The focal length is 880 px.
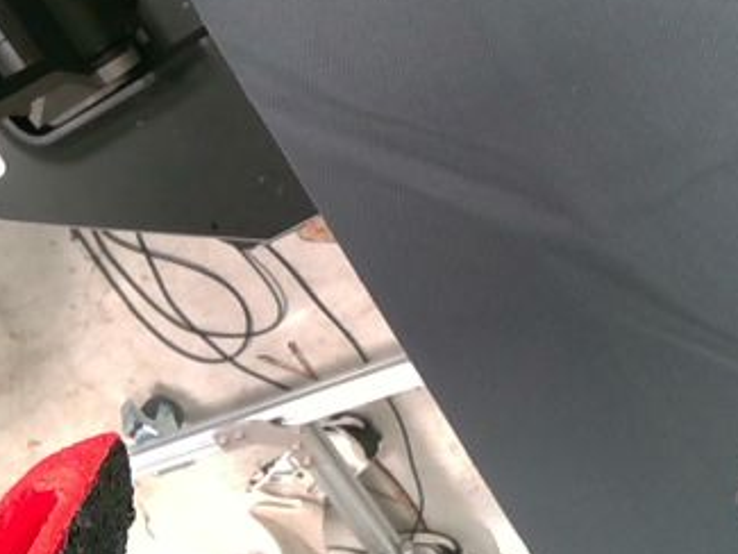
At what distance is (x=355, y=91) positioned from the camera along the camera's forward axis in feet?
0.733

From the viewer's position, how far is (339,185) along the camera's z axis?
0.237 m

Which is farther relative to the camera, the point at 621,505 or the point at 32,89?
the point at 32,89

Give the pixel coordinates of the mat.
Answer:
(650,35)

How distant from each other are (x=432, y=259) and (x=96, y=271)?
1323 millimetres

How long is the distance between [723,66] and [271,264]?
1.218 meters

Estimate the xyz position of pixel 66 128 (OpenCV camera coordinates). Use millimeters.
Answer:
(-315, -156, 906)

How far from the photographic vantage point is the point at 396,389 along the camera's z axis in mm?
1371

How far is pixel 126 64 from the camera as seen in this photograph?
84.8 cm

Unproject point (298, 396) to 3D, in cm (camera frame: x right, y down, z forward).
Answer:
(-11.3, 19.0, 141.3)

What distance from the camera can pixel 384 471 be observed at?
5.140ft

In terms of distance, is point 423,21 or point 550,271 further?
point 550,271

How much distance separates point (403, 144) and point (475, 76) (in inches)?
1.03

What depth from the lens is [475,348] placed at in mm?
254

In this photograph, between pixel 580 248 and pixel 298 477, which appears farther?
pixel 298 477

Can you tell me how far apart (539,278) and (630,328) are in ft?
0.094

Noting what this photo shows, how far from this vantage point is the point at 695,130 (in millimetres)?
210

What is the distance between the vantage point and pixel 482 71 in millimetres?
214
